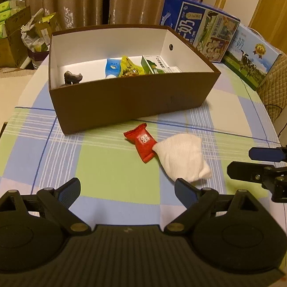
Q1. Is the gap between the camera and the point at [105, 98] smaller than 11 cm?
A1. No.

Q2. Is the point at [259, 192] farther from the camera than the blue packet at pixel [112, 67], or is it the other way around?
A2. The blue packet at pixel [112, 67].

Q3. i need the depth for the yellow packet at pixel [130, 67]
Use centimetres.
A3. 41.9 cm.

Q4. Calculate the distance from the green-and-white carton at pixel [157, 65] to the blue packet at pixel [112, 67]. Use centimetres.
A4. 12.4 cm.

